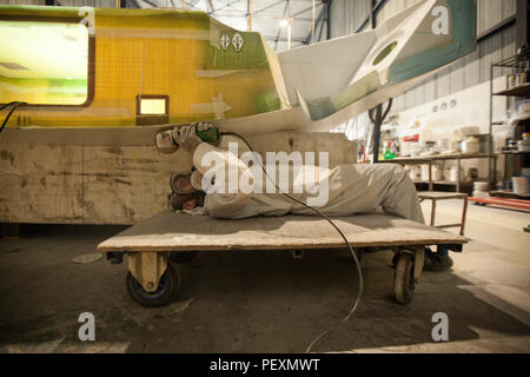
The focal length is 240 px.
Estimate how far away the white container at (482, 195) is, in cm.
498.4
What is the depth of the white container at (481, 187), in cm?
500.8
